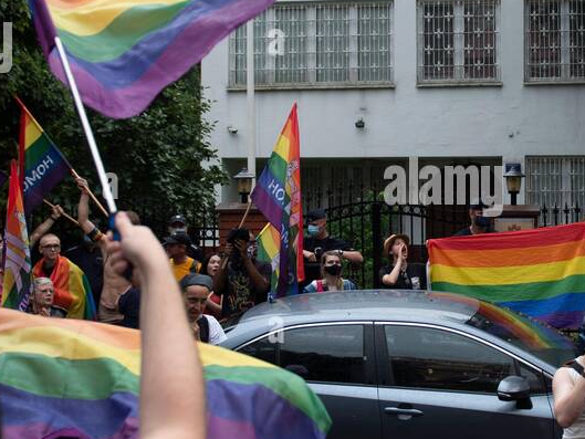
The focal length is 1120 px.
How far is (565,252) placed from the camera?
36.4ft

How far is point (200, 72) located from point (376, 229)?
44.4 ft

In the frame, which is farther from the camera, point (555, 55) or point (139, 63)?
point (555, 55)

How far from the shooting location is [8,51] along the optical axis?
46.9 ft

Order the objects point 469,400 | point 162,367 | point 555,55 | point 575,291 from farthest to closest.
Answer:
1. point 555,55
2. point 575,291
3. point 469,400
4. point 162,367

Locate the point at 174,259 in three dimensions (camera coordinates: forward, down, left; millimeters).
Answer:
(11148, 391, 1134)

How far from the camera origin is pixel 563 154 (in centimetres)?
2519

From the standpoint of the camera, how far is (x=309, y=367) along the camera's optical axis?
8012mm

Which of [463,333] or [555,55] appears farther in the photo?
[555,55]

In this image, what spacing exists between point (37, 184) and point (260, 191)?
154 inches

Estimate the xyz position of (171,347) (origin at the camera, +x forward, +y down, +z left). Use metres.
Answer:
(1.86, 0.21, 0.19)

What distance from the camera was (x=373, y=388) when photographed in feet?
25.6

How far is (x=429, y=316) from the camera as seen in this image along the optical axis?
7.85 metres

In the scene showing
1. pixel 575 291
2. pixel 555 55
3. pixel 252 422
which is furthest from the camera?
pixel 555 55

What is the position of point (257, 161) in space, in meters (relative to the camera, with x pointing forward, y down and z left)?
(26.40, -1.33, 0.79)

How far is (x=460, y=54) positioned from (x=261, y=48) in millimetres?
4668

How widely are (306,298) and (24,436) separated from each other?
4.84m

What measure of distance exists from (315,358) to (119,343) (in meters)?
4.07

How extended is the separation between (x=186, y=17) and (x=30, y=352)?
1.28 meters

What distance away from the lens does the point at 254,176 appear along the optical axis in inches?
1022

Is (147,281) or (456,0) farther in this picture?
(456,0)

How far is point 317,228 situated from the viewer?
1390 cm

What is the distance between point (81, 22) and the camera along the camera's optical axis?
3.86 m
